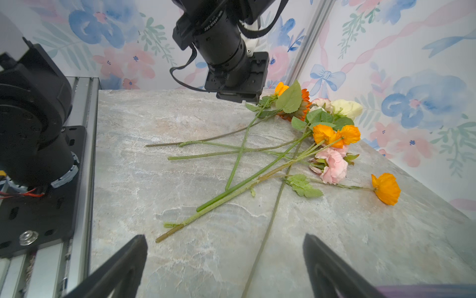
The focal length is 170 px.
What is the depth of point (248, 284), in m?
0.200
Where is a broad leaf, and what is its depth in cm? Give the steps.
Location: (288, 102)
Edges: (284, 91), (299, 107)
Span in pixels = √((299 - 284)² + (107 - 91)²) = 22 px
True span ≈ 6.5 cm
Depth = focal length × true span / span in pixels = 170 × 6.5 / 22 = 50.2 cm
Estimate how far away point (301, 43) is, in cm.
67.0
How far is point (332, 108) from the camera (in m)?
0.453
